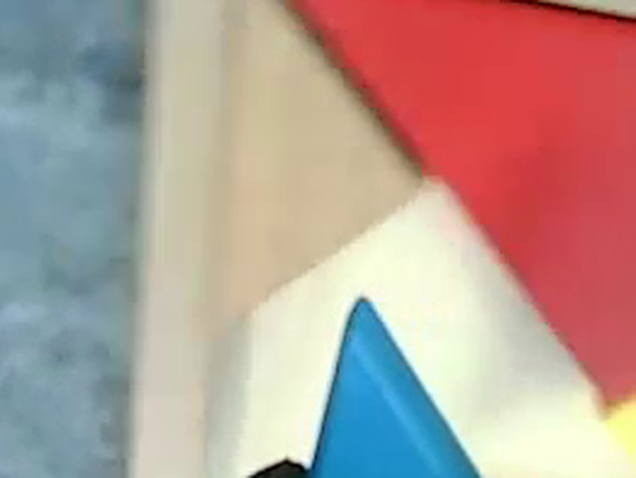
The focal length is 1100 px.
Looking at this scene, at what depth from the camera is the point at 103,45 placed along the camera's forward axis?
141 millimetres

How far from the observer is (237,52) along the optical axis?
0.435 feet

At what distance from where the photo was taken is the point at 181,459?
156 millimetres

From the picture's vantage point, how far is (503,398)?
152mm

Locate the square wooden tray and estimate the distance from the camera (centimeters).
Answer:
(186, 154), 13.9 centimeters

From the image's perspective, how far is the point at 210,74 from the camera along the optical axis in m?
0.134

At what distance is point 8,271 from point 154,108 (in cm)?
3.4

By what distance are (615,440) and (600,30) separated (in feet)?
0.194

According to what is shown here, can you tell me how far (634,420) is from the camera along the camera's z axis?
0.468 feet

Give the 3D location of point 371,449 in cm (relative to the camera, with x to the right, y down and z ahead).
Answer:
(0.6, 2.3, 11.7)

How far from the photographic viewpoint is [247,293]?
0.144 m

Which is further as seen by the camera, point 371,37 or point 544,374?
point 544,374

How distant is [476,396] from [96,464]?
0.187ft

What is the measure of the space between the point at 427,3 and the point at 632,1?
0.92 inches

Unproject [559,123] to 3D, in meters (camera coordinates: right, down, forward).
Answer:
(0.029, -0.014, 0.130)

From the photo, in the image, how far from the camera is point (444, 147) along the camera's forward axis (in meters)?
0.132

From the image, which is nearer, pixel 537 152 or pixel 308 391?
pixel 537 152

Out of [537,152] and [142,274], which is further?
[142,274]
